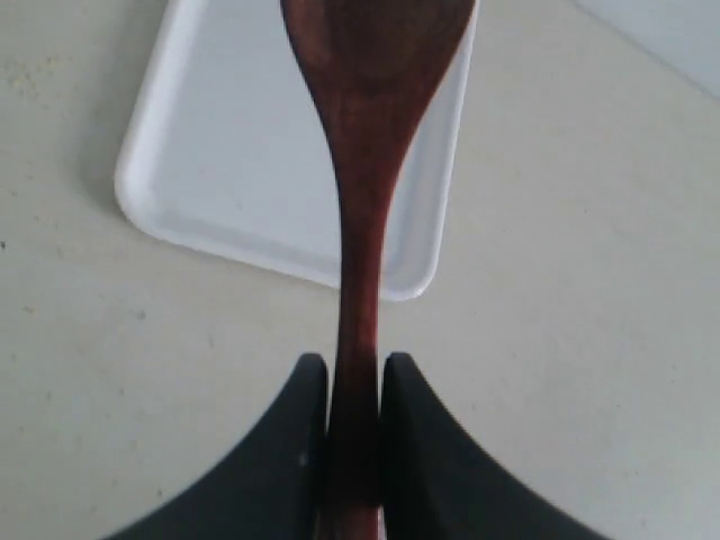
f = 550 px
depth order point (423, 142) vs point (19, 338) - farther: point (423, 142)
closest between point (646, 293) and point (161, 197): point (161, 197)
lens-to-point (350, 297) distance (cm): 10.1
which farther point (711, 407) vs point (77, 439): point (711, 407)
Euclidean point (19, 338)–point (350, 297) (cm): 25.2
